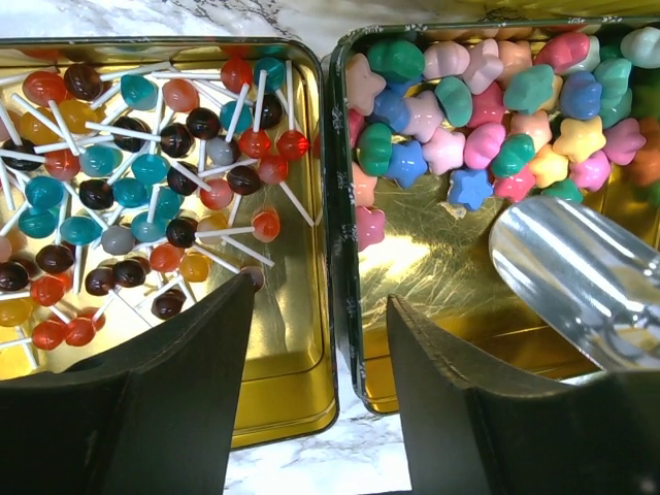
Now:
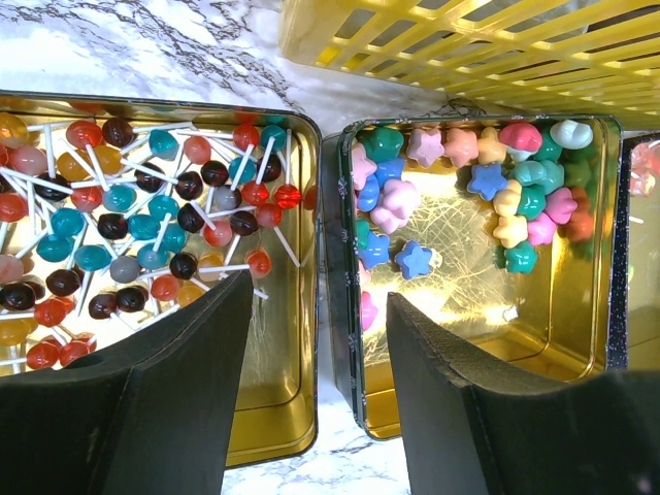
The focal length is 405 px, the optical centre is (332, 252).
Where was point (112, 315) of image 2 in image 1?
[111, 291]
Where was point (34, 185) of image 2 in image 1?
[2, 157]
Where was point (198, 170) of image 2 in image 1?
[183, 121]
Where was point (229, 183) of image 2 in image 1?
[223, 133]
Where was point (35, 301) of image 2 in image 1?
[29, 280]
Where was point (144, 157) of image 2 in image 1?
[120, 110]
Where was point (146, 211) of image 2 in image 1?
[132, 175]
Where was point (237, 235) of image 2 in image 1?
[238, 195]
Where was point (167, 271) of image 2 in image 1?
[165, 240]
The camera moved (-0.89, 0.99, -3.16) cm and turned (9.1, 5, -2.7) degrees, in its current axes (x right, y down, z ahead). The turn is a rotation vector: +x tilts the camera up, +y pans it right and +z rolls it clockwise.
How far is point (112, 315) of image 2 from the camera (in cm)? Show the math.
In image 1: (111, 291)
Lens distortion: small
Corrected for the turn = (111, 291) rotated by (-9.1, -5, 2.7) degrees = (52, 349)
Disparity in x = 52 − 112 = -60 px
Pixels from centre = 52 − 332 = -280 px
Depth = (focal length × move right − pixels from centre × move ahead) / disparity = (405 × (-0.89) − (-280) × (-3.16)) / (-60) = (-360.45 − 884.8) / (-60) = -1245.25 / (-60) = 20.8 cm
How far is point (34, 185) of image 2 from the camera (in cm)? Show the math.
In image 1: (2, 157)
Lens distortion: small
Corrected for the turn = (2, 157) rotated by (-9.1, -5, 2.7) degrees = (-47, 201)
Disparity in x = -47 − 34 = -81 px
Pixels from centre = -47 − 332 = -379 px
Depth = (focal length × move right − pixels from centre × move ahead) / disparity = (405 × (-0.89) − (-379) × (-3.16)) / (-81) = (-360.45 − 1197.64) / (-81) = -1558.09 / (-81) = 19.2 cm
